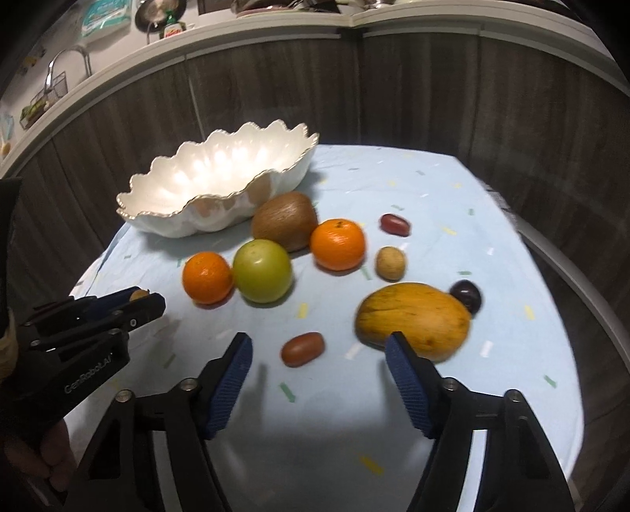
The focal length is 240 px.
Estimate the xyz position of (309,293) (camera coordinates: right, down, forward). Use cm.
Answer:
(-0.7, 1.7, 19.3)

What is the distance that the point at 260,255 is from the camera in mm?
170

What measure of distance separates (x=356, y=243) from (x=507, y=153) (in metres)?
0.358

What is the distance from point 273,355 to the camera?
157 mm

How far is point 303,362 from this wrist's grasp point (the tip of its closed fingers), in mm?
30

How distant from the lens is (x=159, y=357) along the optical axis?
15.7cm

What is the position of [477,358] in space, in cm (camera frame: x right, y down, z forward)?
(11.0, 6.0, 13.4)

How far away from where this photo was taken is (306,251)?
22.8cm

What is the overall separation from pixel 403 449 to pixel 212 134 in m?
0.504

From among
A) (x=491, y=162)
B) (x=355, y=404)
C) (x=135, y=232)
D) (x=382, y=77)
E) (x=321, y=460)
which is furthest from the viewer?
(x=382, y=77)

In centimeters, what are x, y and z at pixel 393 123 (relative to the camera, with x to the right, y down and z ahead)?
(19.0, -37.6, 51.1)

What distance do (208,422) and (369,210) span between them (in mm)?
255

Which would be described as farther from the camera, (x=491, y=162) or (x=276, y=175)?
(x=491, y=162)

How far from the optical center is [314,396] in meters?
0.135

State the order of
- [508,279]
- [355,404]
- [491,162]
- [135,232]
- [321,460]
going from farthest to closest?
[491,162] → [135,232] → [508,279] → [355,404] → [321,460]

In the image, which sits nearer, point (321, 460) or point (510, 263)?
point (321, 460)

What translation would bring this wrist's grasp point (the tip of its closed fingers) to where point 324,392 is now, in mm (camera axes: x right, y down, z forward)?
(3, 37, 7)

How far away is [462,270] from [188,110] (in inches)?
24.34

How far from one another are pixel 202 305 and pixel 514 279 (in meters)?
0.284

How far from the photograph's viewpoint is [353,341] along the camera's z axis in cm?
16.0

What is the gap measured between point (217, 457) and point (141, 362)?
10.4 centimetres

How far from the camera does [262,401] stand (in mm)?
134

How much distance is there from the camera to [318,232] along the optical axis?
19.8cm

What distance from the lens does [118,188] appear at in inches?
17.27

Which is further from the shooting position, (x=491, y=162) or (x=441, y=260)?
(x=491, y=162)

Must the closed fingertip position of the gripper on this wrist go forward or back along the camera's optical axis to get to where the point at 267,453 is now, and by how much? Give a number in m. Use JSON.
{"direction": "back", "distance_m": 0.019}

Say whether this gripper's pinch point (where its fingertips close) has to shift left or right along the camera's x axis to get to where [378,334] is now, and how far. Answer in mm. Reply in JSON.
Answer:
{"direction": "right", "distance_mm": 35}
